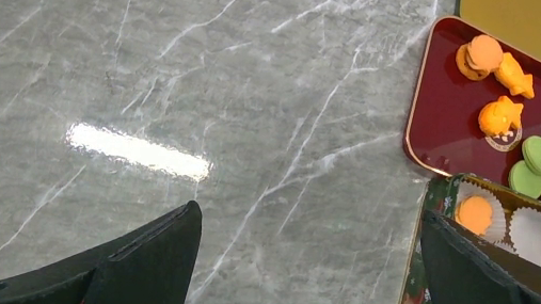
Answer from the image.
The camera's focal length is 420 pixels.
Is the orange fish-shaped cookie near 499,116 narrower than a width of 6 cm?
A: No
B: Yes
B: Yes

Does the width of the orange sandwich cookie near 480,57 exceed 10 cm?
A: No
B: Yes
A: No

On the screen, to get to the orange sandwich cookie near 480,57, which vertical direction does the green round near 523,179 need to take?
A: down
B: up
B: up

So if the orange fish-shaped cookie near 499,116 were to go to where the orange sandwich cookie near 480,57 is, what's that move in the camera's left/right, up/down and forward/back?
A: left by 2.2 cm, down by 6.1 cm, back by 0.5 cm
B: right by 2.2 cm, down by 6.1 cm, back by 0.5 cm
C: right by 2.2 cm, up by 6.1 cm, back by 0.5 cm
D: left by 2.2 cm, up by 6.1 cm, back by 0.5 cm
D: left by 2.2 cm, up by 6.1 cm, back by 0.5 cm

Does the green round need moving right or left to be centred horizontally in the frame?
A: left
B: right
A: left

